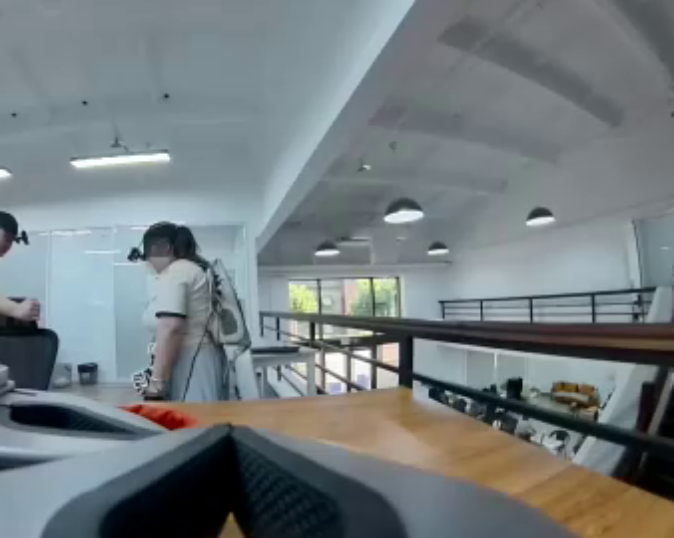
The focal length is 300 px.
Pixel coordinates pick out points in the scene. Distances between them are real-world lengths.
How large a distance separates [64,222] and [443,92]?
5067 mm

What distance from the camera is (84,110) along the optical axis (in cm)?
250.9

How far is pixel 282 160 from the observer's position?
2.90 m

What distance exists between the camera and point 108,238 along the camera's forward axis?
3.36m

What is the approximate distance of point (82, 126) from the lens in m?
2.64

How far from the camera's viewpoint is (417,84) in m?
2.92

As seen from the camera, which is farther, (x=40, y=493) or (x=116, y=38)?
(x=116, y=38)

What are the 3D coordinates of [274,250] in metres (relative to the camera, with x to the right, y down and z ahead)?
(-1.145, -0.359, 5.536)

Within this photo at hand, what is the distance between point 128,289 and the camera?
133.53 inches

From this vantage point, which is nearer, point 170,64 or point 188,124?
point 170,64

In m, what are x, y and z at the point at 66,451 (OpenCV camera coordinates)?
(-0.100, 0.074, 0.075)

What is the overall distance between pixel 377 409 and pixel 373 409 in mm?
13

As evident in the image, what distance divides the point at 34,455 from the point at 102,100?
3.97 metres

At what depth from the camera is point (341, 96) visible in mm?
1606

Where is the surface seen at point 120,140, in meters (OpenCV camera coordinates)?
(-2.721, -1.788, 3.126)

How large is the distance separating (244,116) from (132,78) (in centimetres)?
137.1

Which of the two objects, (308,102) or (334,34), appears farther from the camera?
(308,102)

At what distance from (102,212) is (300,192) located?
2945mm

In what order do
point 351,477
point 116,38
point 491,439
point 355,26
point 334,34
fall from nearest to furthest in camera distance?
point 351,477 < point 491,439 < point 355,26 < point 334,34 < point 116,38

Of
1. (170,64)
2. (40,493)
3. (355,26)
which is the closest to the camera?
(40,493)

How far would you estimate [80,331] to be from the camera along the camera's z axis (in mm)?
3035

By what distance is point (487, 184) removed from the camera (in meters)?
5.43

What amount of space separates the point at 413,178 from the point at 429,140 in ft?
2.98
